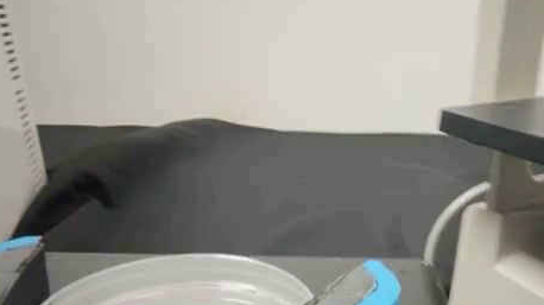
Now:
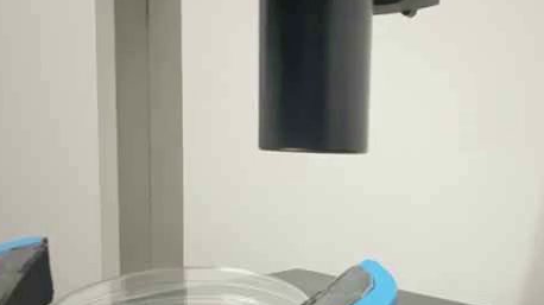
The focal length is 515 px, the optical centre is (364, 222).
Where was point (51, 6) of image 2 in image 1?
out of view
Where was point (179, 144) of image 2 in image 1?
[540, 29]
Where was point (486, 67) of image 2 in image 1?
out of view
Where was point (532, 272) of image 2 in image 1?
out of view
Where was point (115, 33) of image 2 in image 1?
out of view
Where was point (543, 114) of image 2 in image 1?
out of view
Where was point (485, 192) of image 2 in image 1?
out of view
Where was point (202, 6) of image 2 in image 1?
out of view
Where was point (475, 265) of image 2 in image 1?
out of view
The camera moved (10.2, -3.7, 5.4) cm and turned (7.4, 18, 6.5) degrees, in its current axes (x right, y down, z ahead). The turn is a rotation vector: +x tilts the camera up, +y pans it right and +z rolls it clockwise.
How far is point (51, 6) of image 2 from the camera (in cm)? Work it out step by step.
Match in image 1: out of view, so can't triangulate
Depth ≈ 86.0 cm
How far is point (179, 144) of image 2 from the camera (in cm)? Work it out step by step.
Match in image 1: (540, 29)
Lens distortion: small
With the camera's turn undone = (540, 29) rotated by (-7.4, -18, -6.5) degrees = (352, 101)
Disparity in x = 352 - 179 = 173 px
Pixels from centre = 352 - 364 = -12 px
Depth = (focal length · move right - pixels from centre · move ahead) / disparity = (515 · 10.2 - (-12) · 5.4) / 173 = (5253 - (-64.8)) / 173 = 5317.8 / 173 = 30.7 cm
